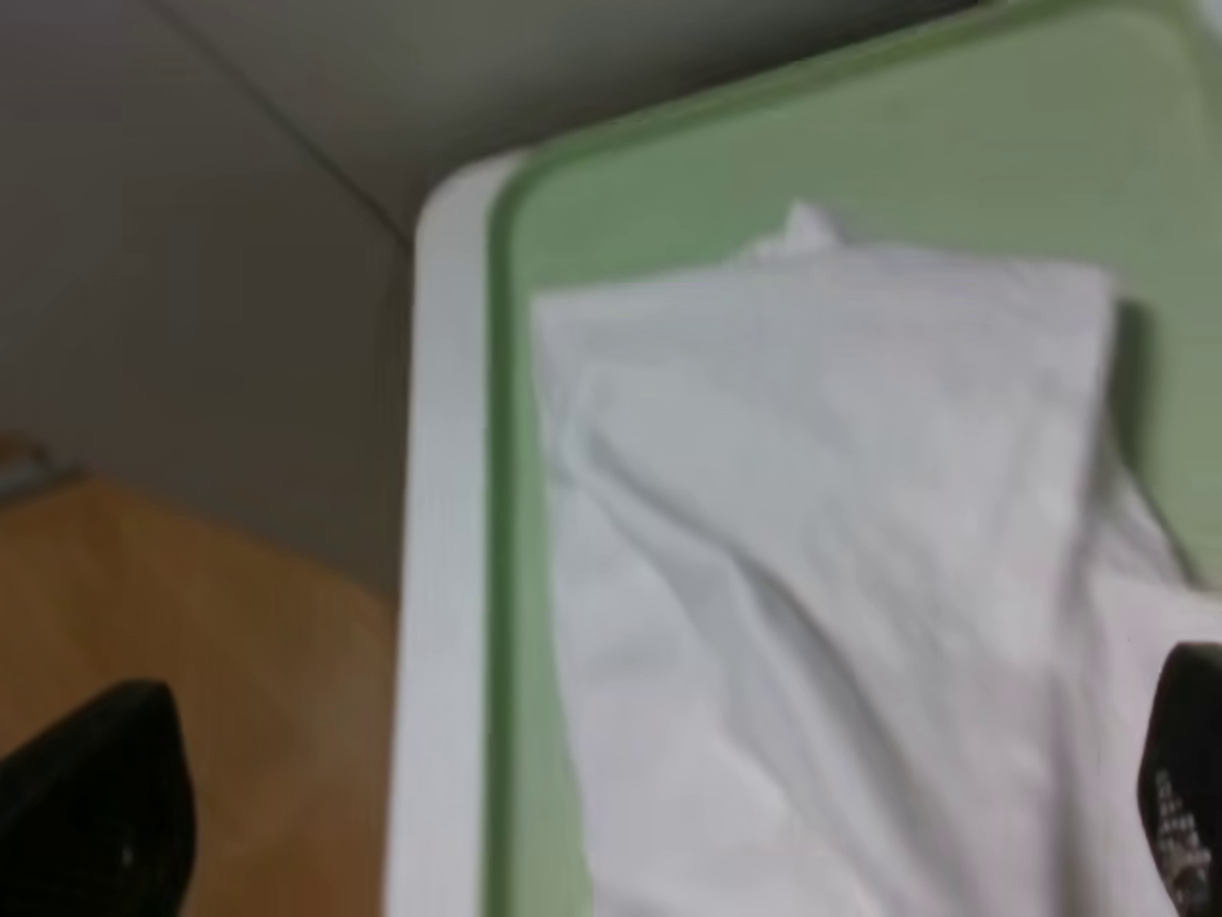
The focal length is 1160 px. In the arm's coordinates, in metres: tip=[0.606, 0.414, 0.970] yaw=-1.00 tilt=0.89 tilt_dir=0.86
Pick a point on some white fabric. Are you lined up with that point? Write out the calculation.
White fabric: at (871, 602)
Where the gripper would land if lowered straight down: (909, 906)
Offset right in the picture ≈ 0.000 m
Offset up in the picture ≈ 0.085 m
Picture right, in the arm's axes = (cos(yaw), sin(yaw)) = (cos(-1.00), sin(-1.00)) = (0.540, -0.841)
Picture up, in the arm's axes = (-sin(yaw), cos(yaw)) = (0.841, 0.540)
Move = offset right × picture right + offset up × picture up = 0.000 × (0.540, -0.841) + 0.085 × (0.841, 0.540) = (0.071, 0.046) m
New position = tip + move = (0.606, 0.414) + (0.071, 0.046) = (0.677, 0.460) m
Length of the move = √(0.071² + 0.046²) = 0.085 m
Lined up (within 0.02 m)? 0.085 ≥ 0.02, so no
